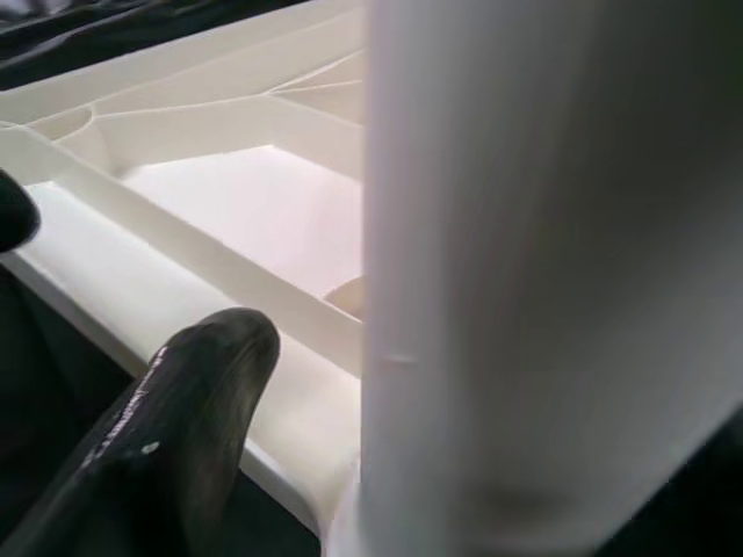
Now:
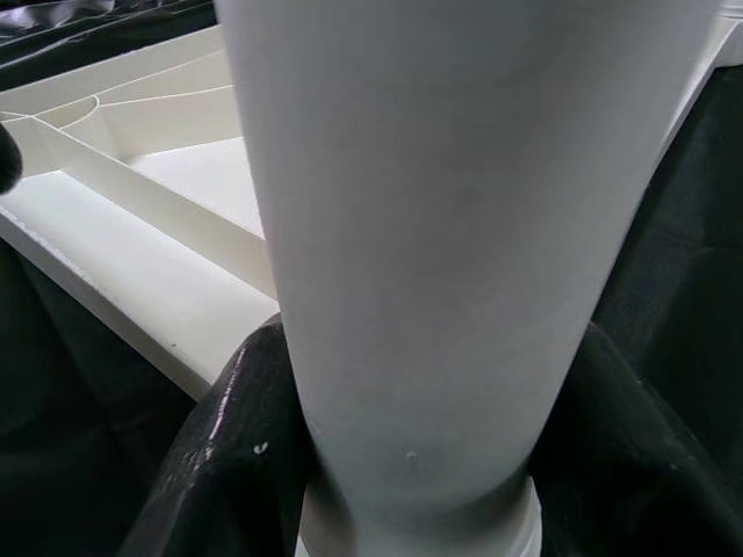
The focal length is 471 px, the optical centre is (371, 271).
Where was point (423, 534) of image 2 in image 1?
out of view
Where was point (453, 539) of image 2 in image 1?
out of view
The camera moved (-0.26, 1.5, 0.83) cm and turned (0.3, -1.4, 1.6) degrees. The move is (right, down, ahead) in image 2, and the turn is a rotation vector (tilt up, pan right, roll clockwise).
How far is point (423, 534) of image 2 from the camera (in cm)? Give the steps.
In image 1: out of view, so can't triangulate
Depth ≈ 6.4 cm
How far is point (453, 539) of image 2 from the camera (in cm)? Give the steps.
In image 1: out of view, so can't triangulate
Depth ≈ 6.5 cm
